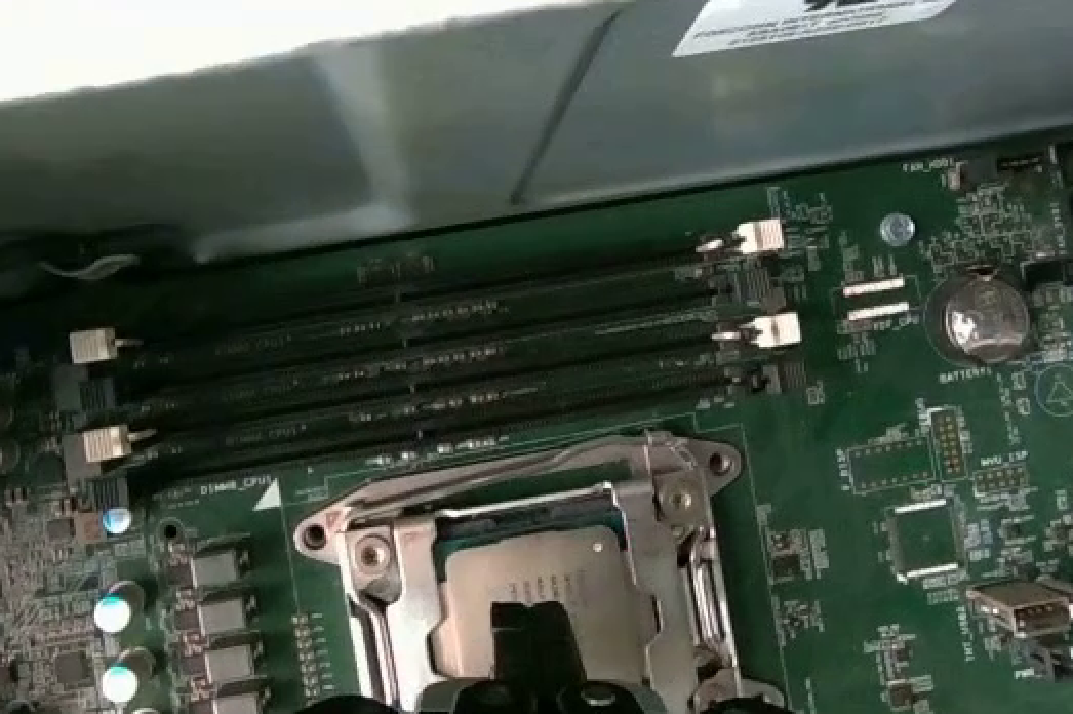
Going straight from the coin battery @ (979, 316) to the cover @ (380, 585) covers 5.9 in.
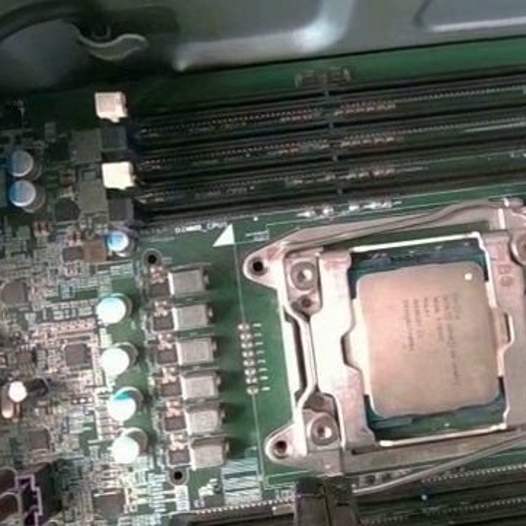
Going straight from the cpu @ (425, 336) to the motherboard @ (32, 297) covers 4.7 in.
